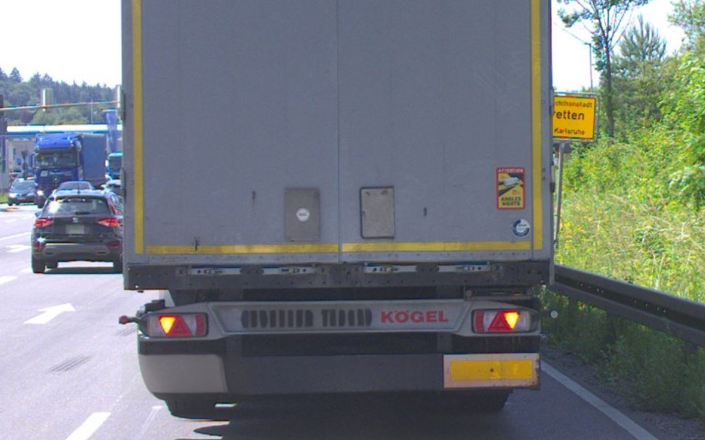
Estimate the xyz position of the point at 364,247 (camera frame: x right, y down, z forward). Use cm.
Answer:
(7, 16, 1511)

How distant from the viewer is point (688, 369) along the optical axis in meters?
18.7

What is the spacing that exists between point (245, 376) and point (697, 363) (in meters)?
4.16

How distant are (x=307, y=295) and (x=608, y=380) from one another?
11.4 feet

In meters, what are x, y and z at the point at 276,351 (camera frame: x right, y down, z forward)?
(-0.48, 0.82, 16.17)

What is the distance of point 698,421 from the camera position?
17.6 meters

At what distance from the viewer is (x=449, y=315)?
1535cm

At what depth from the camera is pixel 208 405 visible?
17866 millimetres

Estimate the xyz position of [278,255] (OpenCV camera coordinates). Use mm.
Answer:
(-433, 209, 15127)

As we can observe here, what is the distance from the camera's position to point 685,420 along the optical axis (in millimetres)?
17520

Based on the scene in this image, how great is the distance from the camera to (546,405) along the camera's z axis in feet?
61.0

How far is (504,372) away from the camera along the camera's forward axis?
15.3m

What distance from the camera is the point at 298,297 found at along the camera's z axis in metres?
18.7

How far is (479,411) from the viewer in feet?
58.8
